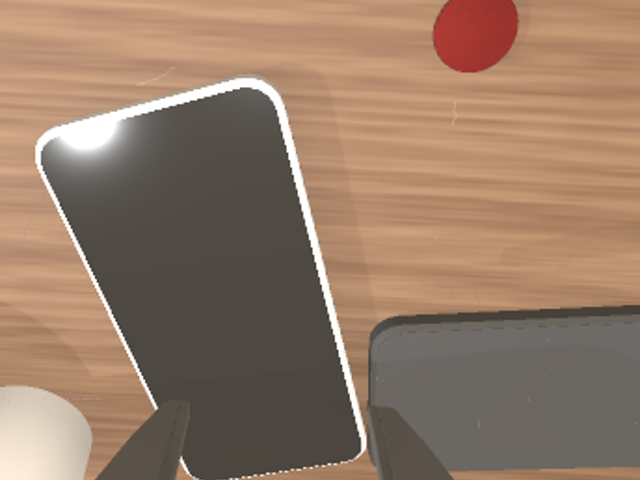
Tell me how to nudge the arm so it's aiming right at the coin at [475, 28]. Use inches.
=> right 1.9 inches, up 3.4 inches
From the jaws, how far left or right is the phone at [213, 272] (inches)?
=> left 0.8 inches
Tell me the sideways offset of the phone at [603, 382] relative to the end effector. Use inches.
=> right 4.3 inches
